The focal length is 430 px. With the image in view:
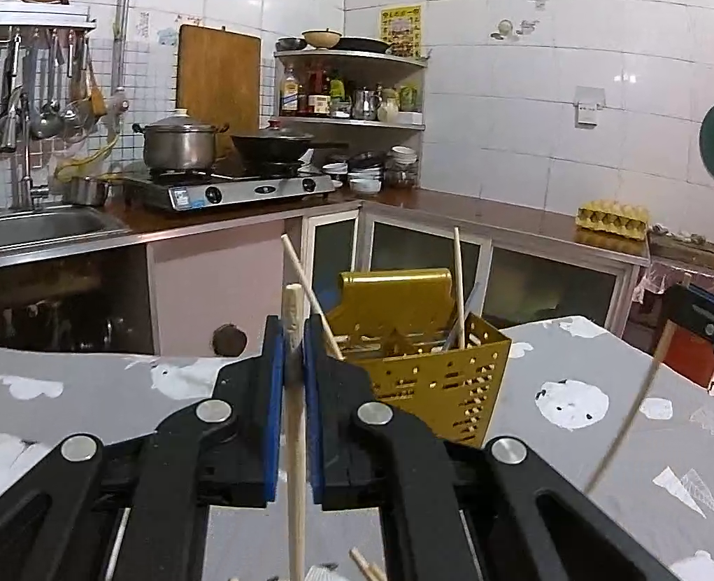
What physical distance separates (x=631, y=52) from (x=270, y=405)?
2031 mm

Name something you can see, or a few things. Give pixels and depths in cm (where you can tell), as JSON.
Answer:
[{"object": "gas stove", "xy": [237, 190], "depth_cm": 128.5}, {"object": "grey patterned table", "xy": [27, 449], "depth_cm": 28.7}, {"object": "egg tray", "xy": [612, 218], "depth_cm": 140.7}, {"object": "sink", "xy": [27, 229], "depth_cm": 90.4}, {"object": "pale wooden chopstick", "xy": [296, 512]}, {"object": "gold perforated utensil holder", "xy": [440, 379], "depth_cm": 33.2}]

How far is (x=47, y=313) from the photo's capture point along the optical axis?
1070 mm

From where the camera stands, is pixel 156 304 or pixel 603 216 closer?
pixel 156 304

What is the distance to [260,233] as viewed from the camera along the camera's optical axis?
138.2 centimetres

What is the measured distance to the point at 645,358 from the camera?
0.574 metres

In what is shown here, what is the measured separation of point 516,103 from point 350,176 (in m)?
0.866

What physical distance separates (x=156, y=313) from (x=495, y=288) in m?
1.119

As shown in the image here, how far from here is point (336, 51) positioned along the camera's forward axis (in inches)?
69.12

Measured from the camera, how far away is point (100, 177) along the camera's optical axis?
129.6 cm

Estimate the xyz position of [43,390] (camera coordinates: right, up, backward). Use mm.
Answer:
(-325, -123, -366)

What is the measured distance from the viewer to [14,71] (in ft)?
2.957

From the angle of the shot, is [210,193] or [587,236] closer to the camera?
[210,193]

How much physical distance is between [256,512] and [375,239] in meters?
1.483

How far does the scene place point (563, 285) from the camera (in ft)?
4.454

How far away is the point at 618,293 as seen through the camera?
1200mm

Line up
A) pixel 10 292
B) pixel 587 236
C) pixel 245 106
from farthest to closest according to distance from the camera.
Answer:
pixel 245 106
pixel 587 236
pixel 10 292

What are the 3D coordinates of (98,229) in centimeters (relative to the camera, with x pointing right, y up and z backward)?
(-68.2, 14.6, -99.1)
